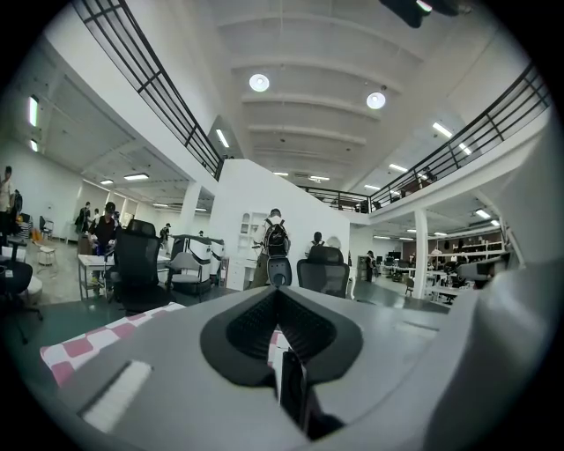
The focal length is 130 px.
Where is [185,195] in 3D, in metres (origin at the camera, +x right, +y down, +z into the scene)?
(-2.285, -0.687, 2.865)

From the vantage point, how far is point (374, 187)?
7174mm

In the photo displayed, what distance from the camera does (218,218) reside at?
3.587 metres

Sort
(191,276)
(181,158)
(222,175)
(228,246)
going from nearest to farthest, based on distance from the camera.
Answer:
(191,276) → (181,158) → (228,246) → (222,175)

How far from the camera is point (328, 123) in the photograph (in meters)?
4.825

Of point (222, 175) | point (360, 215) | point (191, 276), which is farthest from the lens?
point (360, 215)

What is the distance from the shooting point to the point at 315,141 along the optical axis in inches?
231.19

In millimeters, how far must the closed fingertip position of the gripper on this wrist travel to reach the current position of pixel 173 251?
2809

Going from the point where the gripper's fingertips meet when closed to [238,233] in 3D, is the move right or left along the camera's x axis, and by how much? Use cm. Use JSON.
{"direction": "left", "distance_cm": 106.5}

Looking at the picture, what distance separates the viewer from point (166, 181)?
350.7 centimetres

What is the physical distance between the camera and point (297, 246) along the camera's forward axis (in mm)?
3396

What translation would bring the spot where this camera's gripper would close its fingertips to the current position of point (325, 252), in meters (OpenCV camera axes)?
(0.459, 0.230, 1.146)

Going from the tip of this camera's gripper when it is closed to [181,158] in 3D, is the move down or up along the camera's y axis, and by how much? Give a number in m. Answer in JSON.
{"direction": "up", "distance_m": 1.460}

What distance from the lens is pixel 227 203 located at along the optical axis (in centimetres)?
369.0

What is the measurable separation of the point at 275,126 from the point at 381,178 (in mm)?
6364

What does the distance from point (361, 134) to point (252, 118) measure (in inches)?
199.06

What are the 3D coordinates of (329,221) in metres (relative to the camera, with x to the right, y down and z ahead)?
(1.427, -0.063, 3.597)

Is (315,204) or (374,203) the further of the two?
(374,203)

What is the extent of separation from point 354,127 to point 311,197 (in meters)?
4.343

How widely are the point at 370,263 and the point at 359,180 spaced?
4.455 m

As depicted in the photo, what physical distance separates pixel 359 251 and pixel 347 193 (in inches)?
112.72

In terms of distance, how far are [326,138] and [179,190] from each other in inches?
267.05

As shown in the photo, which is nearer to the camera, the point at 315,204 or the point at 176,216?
the point at 315,204

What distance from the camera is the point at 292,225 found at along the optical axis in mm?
3519

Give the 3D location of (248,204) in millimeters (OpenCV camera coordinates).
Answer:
(-819, -531, 3646)

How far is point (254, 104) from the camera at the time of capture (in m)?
4.365

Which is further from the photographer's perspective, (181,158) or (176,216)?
(176,216)
